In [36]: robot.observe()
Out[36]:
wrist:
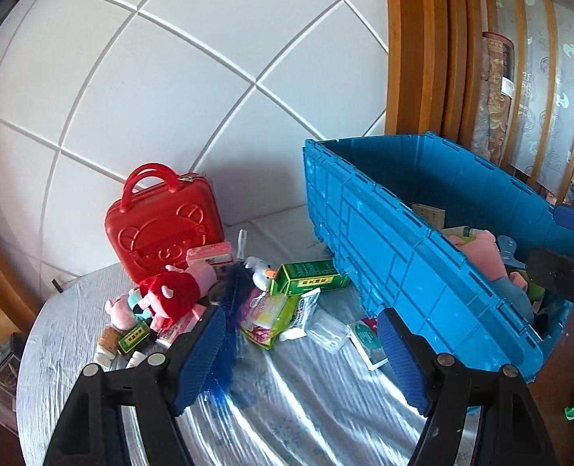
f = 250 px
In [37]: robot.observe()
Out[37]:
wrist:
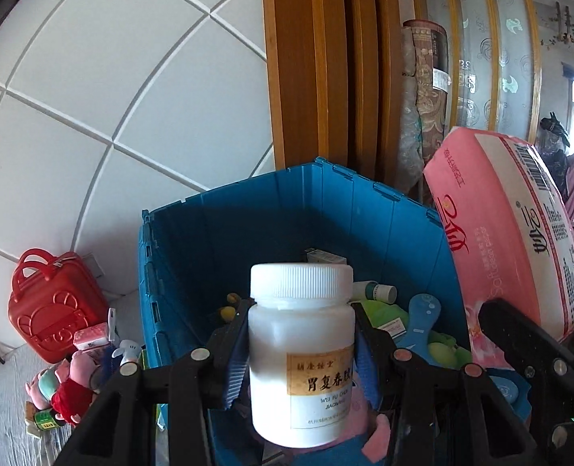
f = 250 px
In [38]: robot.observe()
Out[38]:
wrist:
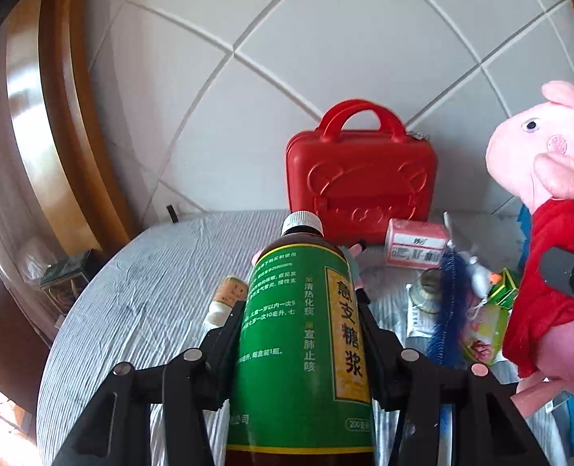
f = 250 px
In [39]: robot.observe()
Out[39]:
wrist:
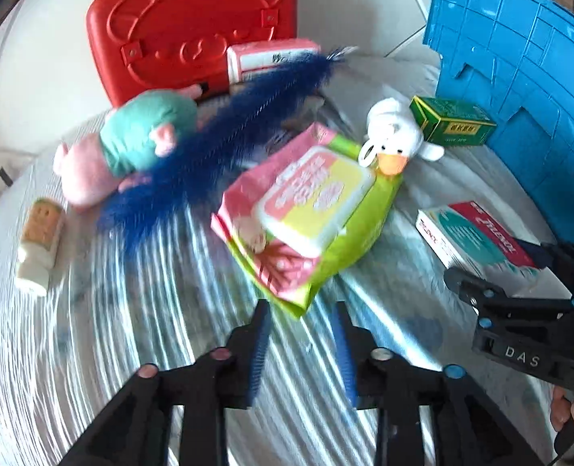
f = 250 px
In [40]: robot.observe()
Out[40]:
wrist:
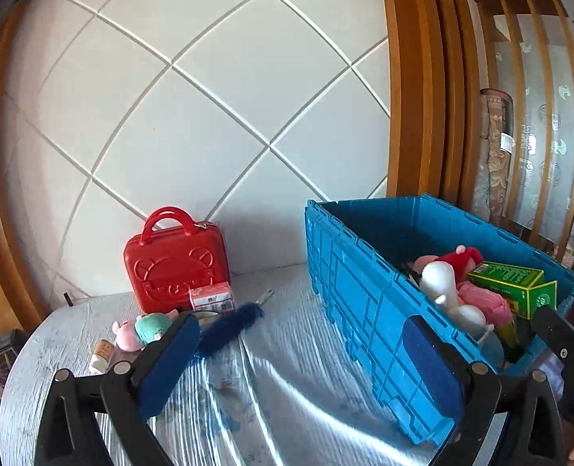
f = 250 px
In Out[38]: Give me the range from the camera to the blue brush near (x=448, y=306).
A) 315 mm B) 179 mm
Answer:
A
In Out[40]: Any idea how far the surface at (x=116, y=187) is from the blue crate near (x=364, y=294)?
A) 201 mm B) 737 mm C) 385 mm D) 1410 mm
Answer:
B
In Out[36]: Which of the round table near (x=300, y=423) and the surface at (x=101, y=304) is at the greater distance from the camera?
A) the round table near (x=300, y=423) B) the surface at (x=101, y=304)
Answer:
B
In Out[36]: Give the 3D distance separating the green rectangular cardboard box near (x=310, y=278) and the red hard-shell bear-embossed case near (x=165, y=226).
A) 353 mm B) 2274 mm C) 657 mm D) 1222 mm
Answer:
A
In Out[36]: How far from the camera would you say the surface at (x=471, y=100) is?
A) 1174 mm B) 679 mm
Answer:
B
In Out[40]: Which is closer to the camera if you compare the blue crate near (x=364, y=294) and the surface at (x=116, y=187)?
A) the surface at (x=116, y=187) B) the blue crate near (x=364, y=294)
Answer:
B
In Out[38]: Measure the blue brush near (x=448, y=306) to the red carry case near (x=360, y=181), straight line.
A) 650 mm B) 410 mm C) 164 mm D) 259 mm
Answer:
D
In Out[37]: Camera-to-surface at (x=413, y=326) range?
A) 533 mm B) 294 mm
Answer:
B
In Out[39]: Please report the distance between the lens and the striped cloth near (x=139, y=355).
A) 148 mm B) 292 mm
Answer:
A
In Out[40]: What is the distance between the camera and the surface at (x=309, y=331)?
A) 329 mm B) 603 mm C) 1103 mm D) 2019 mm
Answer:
B
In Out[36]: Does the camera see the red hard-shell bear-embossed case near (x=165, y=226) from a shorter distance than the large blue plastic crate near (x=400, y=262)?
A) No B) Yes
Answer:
A
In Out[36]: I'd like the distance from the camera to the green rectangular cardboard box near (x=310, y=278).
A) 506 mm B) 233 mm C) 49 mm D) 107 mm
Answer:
A
